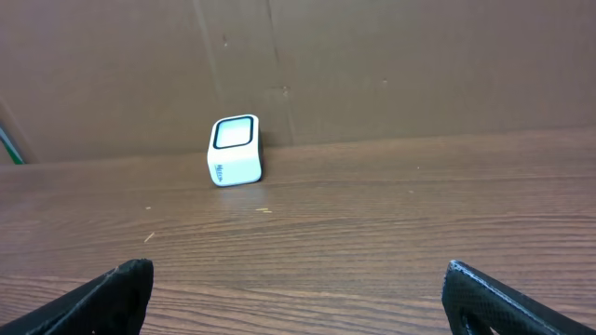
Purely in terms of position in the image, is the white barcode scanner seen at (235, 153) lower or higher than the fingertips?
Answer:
Higher.
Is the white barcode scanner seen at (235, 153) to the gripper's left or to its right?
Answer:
Left.
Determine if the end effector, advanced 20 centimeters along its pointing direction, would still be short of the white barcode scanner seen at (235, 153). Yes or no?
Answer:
Yes.
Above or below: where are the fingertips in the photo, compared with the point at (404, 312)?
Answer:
Above.
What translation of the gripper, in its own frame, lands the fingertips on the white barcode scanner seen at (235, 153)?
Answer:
10.6 centimeters left; 12.3 centimeters down; 40.7 centimeters forward.
